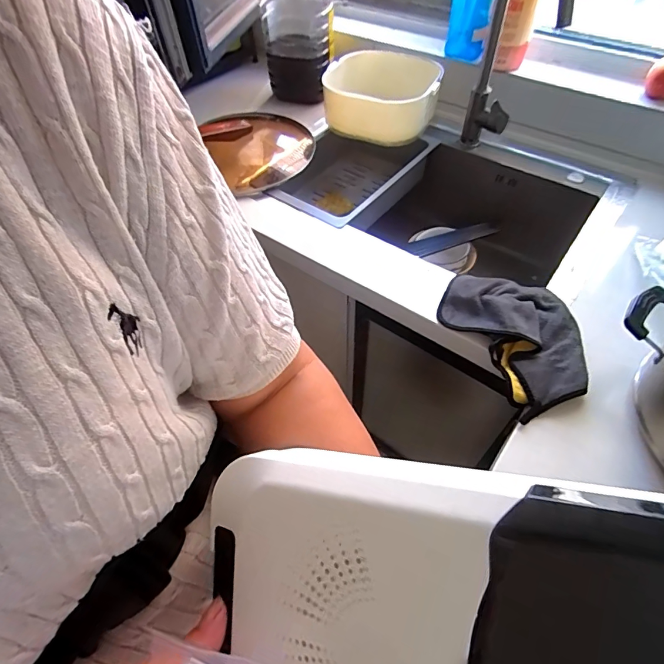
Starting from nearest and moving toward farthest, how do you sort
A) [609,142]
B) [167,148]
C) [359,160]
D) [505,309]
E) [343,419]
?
1. [167,148]
2. [343,419]
3. [505,309]
4. [609,142]
5. [359,160]

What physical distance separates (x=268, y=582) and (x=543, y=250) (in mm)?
935

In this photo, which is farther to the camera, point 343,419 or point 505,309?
point 505,309

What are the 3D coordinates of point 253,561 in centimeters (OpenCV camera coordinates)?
(-4.1, 12.0, 21.7)

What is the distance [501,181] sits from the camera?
0.92 m

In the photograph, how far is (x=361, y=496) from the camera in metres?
0.19

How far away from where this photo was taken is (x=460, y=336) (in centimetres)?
63.1

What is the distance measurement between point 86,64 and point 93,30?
0.02m

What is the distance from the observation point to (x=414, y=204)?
108.4 cm

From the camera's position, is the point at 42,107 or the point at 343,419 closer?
the point at 42,107

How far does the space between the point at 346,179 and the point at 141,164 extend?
0.91 metres

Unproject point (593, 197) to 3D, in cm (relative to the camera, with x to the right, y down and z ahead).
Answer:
(52.9, -27.3, 83.8)

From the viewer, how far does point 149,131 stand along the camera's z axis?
0.603ft

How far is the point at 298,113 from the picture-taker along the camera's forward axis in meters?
1.04

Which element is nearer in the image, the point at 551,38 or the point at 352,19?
the point at 551,38

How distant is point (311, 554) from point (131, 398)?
11.1 centimetres

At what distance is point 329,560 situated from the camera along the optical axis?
0.628 ft

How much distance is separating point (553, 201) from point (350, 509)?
2.962 feet

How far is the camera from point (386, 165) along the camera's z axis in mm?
1032

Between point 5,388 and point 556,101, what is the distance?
1090 millimetres

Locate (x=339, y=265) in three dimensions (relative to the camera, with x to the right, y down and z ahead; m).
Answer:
(0.013, -0.115, 0.712)

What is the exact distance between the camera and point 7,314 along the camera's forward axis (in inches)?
5.62

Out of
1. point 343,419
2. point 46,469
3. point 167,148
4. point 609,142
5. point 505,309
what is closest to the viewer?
point 46,469
